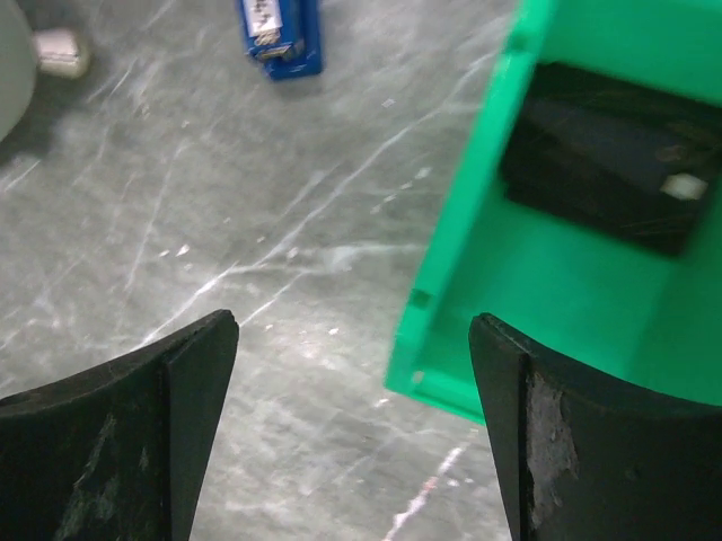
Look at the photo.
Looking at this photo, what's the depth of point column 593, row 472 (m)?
0.067 meters
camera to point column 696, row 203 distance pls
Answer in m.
0.196 meters
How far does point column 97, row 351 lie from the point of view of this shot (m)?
0.278 meters
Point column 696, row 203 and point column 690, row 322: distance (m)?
0.054 meters
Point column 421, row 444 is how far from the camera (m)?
0.244 meters
